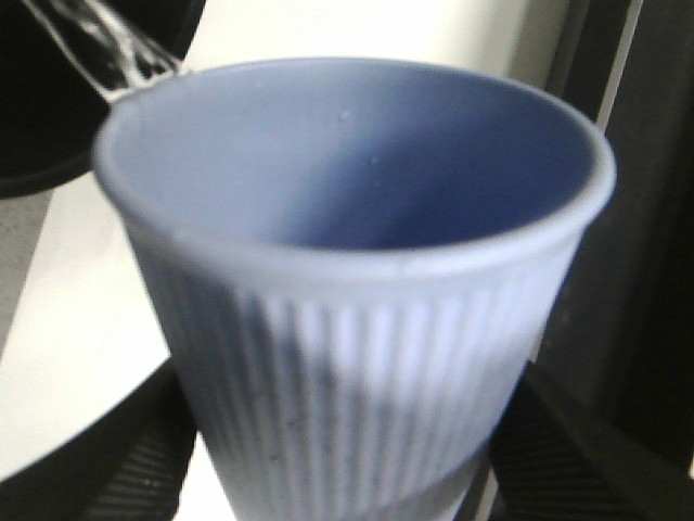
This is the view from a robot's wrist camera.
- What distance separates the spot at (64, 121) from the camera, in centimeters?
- 14.0 cm
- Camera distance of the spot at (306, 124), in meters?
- 0.122 m
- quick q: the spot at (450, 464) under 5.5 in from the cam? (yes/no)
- yes
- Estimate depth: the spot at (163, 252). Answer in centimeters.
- 6.5 cm
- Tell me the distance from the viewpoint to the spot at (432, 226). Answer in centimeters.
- 12.5 cm
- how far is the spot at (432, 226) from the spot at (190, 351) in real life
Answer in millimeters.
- 67 mm
